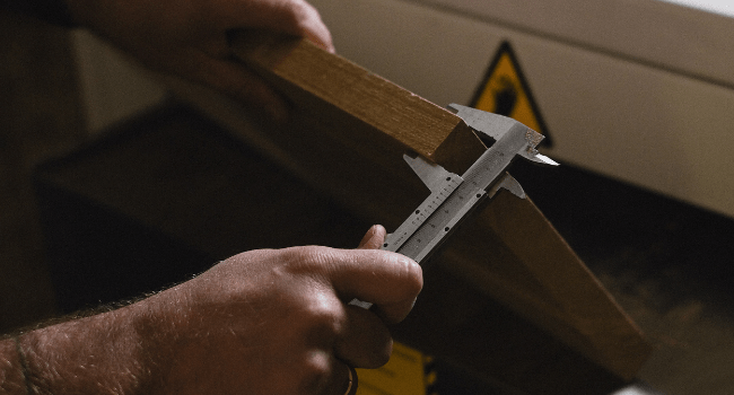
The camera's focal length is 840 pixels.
[request] How far is the warning symbol at x=509, y=93 from me, looking through this camera? Tell me briefly.
[reply] Roughly 72.3 cm.
[request] Identify the one closer to the camera: the vernier caliper at x=465, y=185 or point x=447, y=8. Tell me briefly.
[reply] It looks like the vernier caliper at x=465, y=185 is nearer.
[request] Which of the two, point x=667, y=114 or the caliper jaw at x=500, y=130, is further from the camera? Tell me briefly.
[reply] That would be point x=667, y=114.
[request] When you look at this photo, can you tell me which of the two, point x=674, y=331 or point x=412, y=60, is positioned farther away from the camera that took it? Tell me briefly.
[reply] It's point x=412, y=60.
